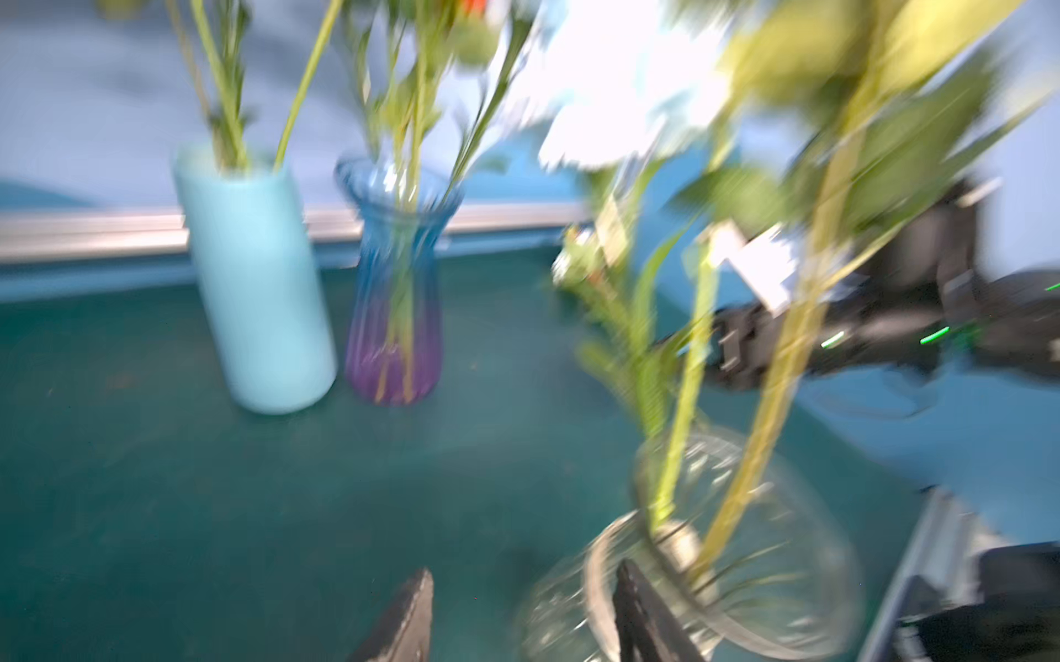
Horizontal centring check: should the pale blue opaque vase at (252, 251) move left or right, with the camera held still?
right
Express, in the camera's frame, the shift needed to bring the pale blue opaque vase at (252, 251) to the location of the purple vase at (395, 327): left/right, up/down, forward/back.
7.4 centimeters right, 4.6 centimeters down and 8.2 centimeters forward
